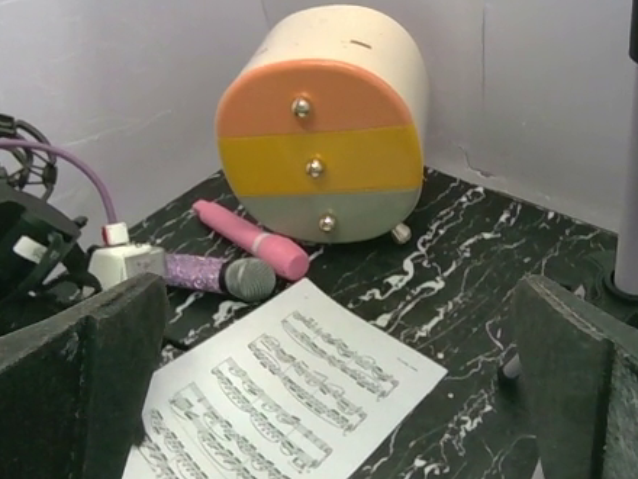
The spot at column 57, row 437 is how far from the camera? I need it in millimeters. approximately 103 mm
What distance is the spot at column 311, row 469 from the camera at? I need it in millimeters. approximately 568 mm
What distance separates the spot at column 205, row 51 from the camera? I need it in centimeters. approximately 94.0 cm
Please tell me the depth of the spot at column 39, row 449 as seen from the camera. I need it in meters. approximately 0.097 m
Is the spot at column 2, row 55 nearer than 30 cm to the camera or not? no
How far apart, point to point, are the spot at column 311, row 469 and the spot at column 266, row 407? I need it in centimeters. approximately 8.6 cm
